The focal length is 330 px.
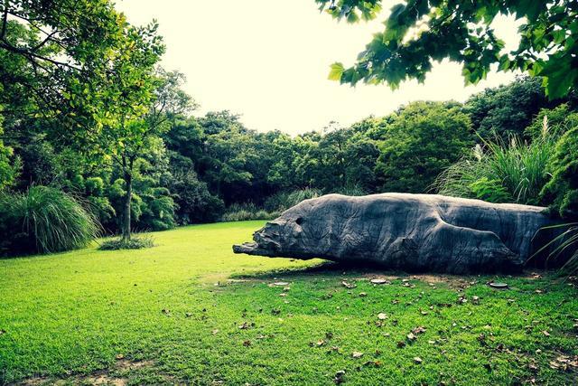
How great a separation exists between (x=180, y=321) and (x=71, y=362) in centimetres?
137

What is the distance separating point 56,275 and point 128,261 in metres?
2.00

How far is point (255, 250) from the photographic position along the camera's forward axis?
7453 mm

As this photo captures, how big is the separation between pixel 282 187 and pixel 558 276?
25283mm

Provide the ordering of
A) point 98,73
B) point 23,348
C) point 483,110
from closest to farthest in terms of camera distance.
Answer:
point 23,348 → point 98,73 → point 483,110

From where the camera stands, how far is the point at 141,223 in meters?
21.1

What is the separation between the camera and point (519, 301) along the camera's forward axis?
482 centimetres

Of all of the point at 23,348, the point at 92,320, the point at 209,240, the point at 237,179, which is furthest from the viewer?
the point at 237,179

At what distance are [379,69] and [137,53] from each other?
6.59 m

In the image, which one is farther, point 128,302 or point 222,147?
point 222,147

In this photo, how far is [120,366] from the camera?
3604 millimetres

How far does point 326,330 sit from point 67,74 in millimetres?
5933

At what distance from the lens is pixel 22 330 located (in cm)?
461

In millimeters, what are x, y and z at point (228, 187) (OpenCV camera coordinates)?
(-5778, -514, 31750)

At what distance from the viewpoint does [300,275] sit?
24.6 feet

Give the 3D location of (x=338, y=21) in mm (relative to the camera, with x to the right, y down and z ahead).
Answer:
(466, -1625, 3172)

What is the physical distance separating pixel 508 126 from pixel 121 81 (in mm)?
21692

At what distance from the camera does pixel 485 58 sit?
316 cm

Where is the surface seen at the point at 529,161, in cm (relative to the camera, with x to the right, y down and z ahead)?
(569, -75, 792)

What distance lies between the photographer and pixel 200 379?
129 inches

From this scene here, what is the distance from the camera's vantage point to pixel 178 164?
89.2ft

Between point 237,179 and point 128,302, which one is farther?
point 237,179

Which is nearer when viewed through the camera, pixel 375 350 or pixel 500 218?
pixel 375 350
